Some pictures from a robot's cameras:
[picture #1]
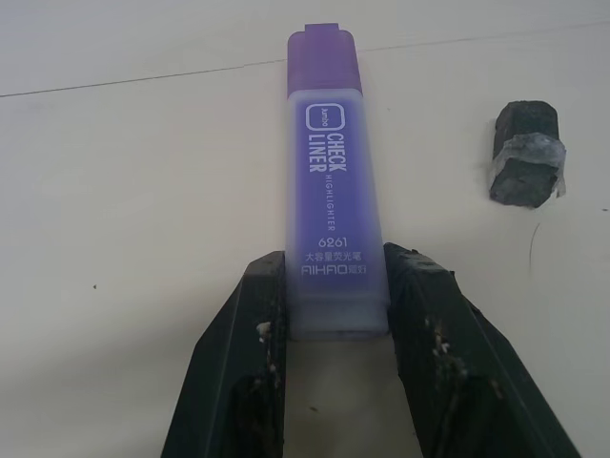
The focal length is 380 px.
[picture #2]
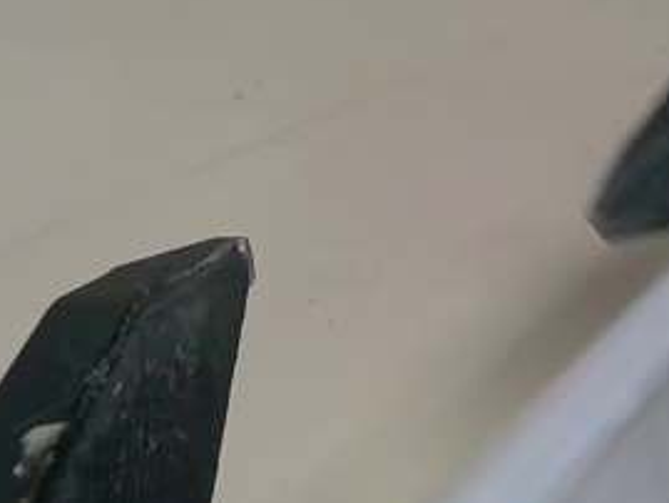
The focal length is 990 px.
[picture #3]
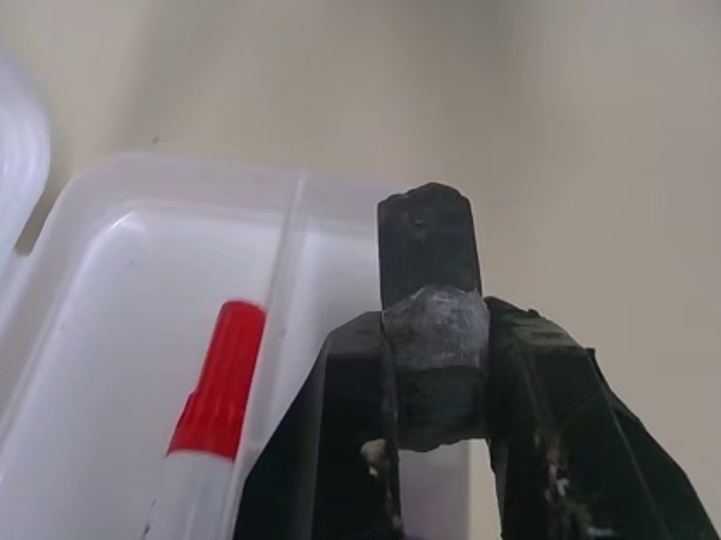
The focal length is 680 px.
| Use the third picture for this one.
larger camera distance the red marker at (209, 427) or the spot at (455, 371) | the red marker at (209, 427) |
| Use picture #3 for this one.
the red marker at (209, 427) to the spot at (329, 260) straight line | 5 cm |
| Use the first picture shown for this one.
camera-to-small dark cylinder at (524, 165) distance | 11 cm |
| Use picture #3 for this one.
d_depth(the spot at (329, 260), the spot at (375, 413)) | 10 cm |
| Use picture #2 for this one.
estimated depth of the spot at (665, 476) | 27 cm |
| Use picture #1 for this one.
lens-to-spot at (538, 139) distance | 11 cm |
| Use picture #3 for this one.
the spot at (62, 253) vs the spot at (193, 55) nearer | the spot at (62, 253) |
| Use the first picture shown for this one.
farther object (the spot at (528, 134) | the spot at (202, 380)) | the spot at (528, 134) |
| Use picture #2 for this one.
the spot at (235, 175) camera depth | 37 cm |
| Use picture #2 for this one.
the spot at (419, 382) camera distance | 30 cm |
